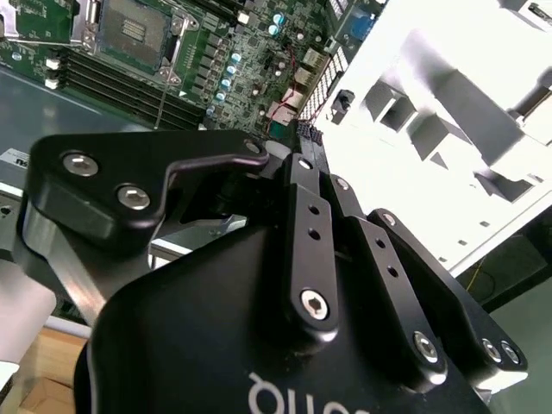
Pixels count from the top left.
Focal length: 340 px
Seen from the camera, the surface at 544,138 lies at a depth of 35 cm.
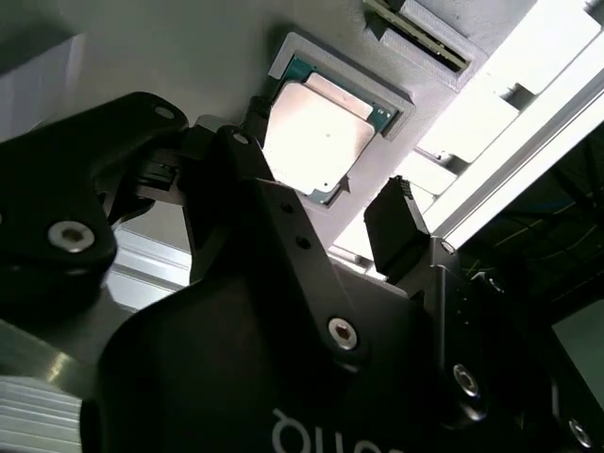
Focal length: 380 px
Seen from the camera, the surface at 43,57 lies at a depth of 12 cm.
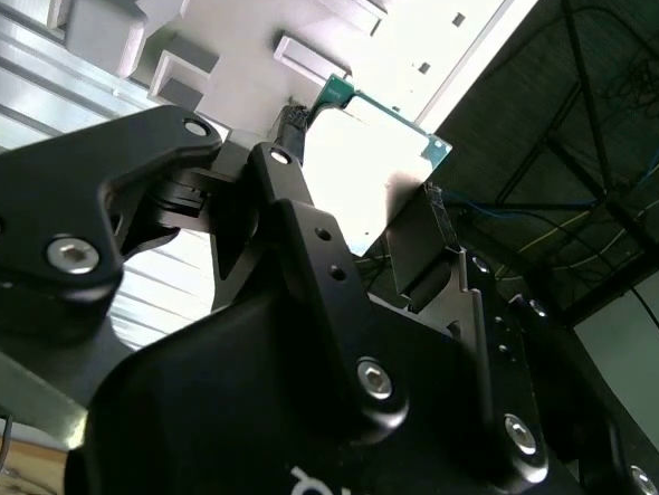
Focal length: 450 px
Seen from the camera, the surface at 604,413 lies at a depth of 10 cm.
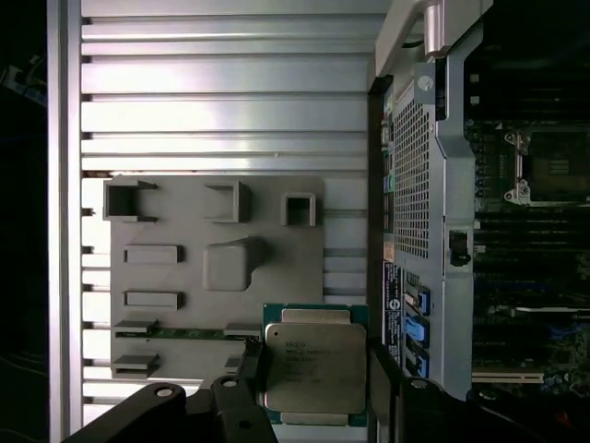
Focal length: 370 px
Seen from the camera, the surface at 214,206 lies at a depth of 37 cm.
